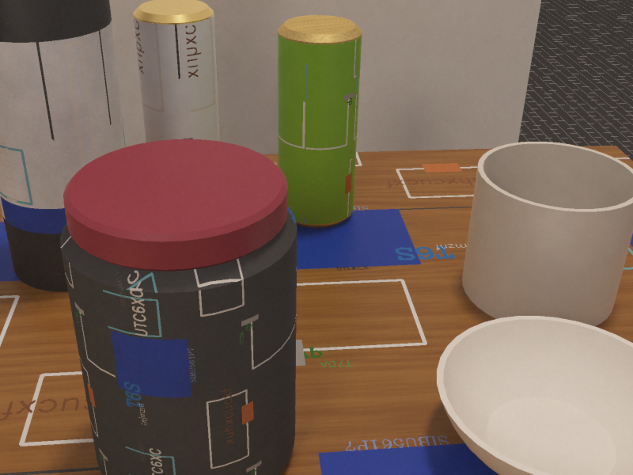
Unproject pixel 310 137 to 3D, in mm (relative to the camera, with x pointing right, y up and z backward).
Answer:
(-4, 64, -498)

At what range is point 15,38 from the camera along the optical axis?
0.386 metres

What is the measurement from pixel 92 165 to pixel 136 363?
7.9 cm

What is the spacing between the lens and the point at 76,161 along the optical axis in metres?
0.426

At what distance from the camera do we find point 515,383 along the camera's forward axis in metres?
0.387

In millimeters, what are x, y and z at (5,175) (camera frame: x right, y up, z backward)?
(-173, 34, -431)

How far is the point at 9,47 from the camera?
389 mm

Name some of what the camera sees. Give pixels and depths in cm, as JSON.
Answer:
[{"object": "can", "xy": [318, 115], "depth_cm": 49.0}, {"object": "jar", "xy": [184, 308], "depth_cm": 26.6}, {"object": "mug", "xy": [545, 240], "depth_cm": 41.0}]

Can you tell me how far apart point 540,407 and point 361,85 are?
1.840ft

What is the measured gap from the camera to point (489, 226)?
0.431 metres

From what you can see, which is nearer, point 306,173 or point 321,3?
point 306,173

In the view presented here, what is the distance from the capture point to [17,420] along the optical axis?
1.214ft

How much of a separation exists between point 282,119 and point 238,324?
0.824 ft

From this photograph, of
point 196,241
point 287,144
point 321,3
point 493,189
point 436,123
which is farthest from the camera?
point 436,123

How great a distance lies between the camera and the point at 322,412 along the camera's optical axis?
1.244ft

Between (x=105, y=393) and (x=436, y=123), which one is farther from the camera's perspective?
(x=436, y=123)

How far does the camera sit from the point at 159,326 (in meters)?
0.269

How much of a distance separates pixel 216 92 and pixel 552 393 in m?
0.305
